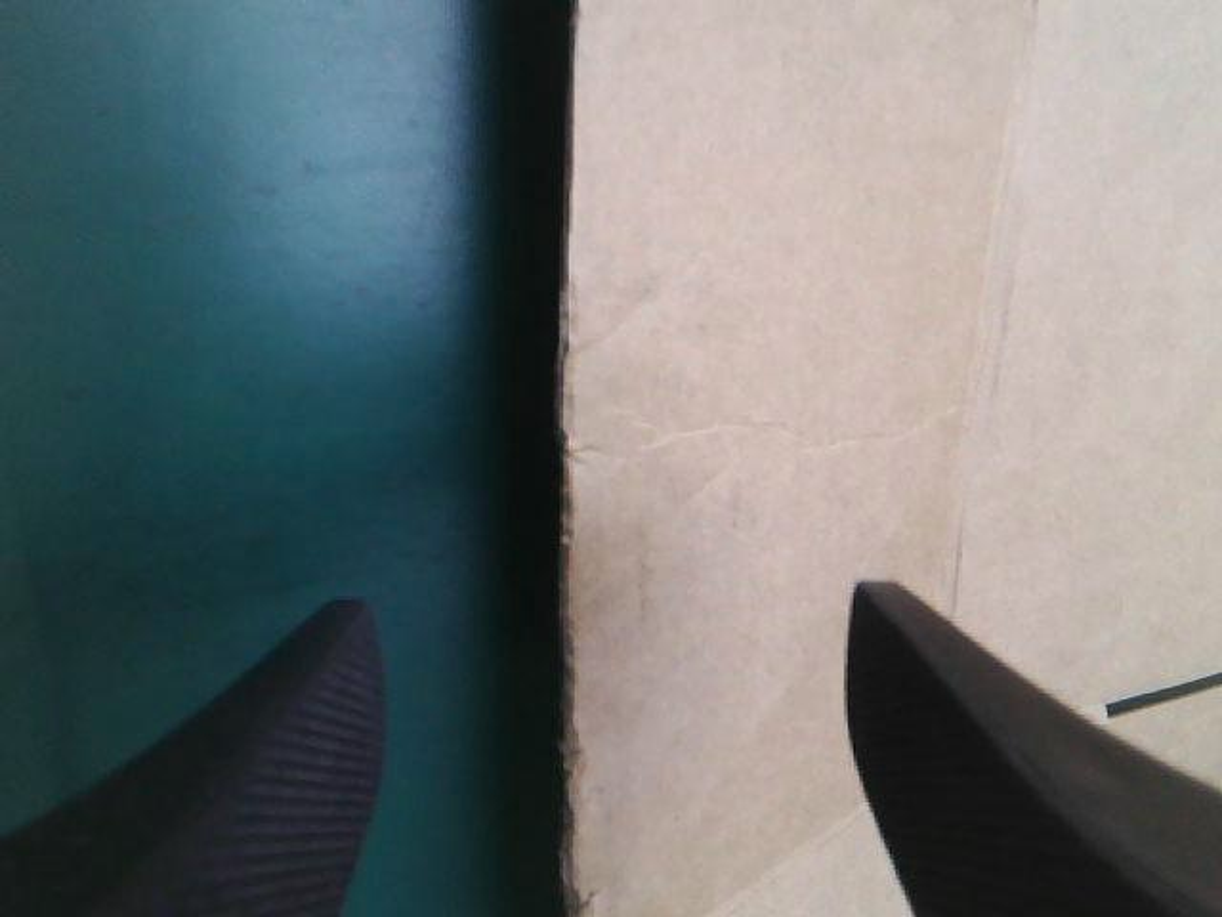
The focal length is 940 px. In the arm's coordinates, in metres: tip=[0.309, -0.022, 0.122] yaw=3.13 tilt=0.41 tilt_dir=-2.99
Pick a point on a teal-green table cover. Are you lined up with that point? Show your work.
Teal-green table cover: at (231, 344)
Going straight down, the gripper lands at: (556, 588)
Offset right in the image ≈ -0.038 m
Offset up in the image ≈ 0.036 m
Image right, in the arm's axes = (cos(yaw), sin(yaw)) = (cos(3.13), sin(3.13)) = (-1.000, 0.012)
Image up, in the arm's axes = (-sin(yaw), cos(yaw)) = (-0.012, -1.000)
Move = offset right × image right + offset up × image up = -0.038 × (-1.000, 0.012) + 0.036 × (-0.012, -1.000) = (0.038, -0.036) m
Goal = tip + move = (0.309, -0.022) + (0.038, -0.036) = (0.347, -0.058) m
Distance to move = √(0.038² + (-0.036)²) = 0.052 m
Lined up (within 0.02 m)? 0.052 ≥ 0.02, so no
